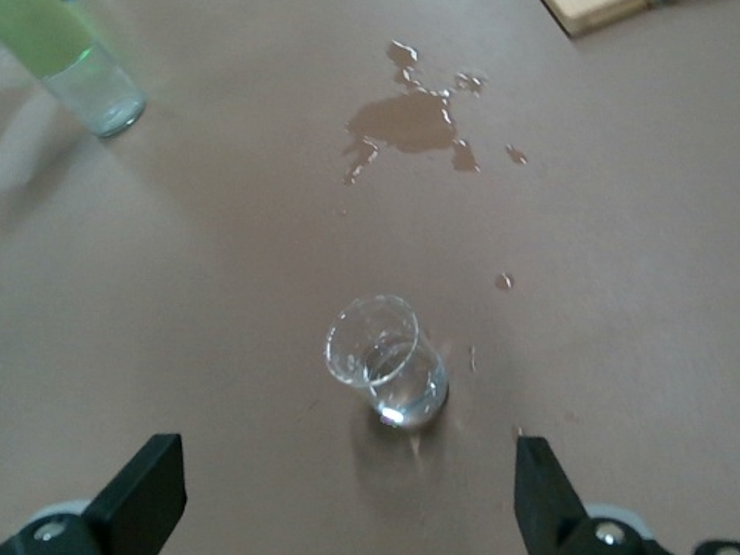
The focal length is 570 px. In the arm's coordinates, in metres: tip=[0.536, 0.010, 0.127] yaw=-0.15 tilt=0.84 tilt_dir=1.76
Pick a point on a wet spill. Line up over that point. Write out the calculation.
Wet spill: at (418, 123)
Going straight down, the gripper lands at: (470, 534)
Error right in the picture ≈ -0.011 m
Error up in the picture ≈ 0.293 m
Picture right, in the arm's axes = (cos(yaw), sin(yaw)) = (cos(-0.15), sin(-0.15)) = (0.989, -0.149)
Picture up, in the arm's axes = (-sin(yaw), cos(yaw)) = (0.149, 0.989)
Move = error right × picture right + error up × picture up = -0.011 × (0.989, -0.149) + 0.293 × (0.149, 0.989) = (0.033, 0.291) m
Goal = tip + move = (0.536, 0.010) + (0.033, 0.291) = (0.569, 0.301) m
Distance to move = √(0.033² + 0.291²) = 0.293 m
Already lined up (within 0.02 m)? 0.293 ≥ 0.02, so no
